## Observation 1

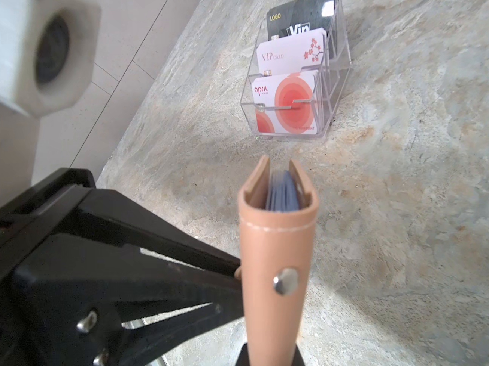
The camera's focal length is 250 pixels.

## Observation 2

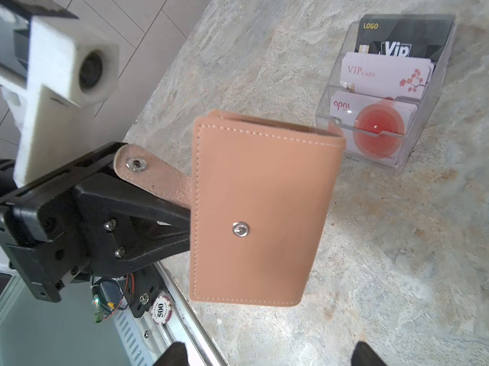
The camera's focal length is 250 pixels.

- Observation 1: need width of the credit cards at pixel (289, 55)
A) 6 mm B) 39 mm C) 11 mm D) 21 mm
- B
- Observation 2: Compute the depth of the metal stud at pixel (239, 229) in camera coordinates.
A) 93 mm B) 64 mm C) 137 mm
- C
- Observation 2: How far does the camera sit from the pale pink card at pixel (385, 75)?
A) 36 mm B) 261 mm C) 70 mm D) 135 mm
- B
